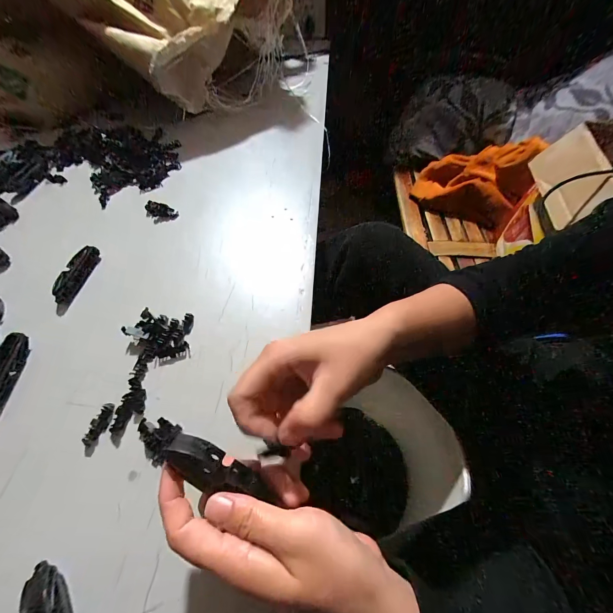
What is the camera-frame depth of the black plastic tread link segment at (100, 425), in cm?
25.5
